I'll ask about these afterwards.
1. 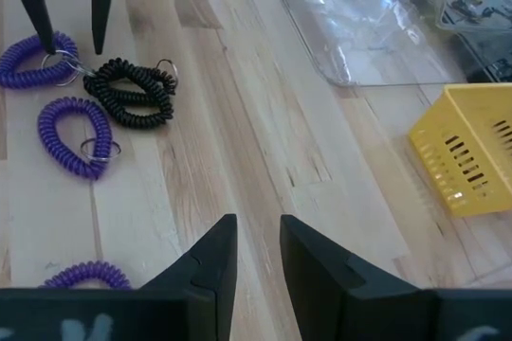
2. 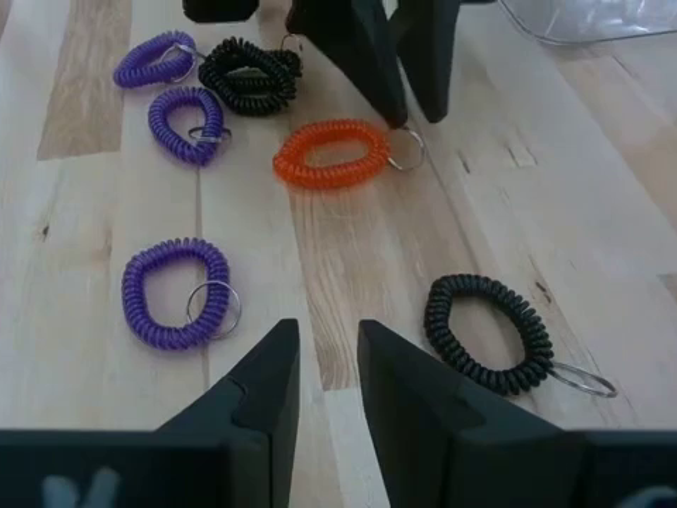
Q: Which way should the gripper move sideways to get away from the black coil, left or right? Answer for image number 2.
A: Left
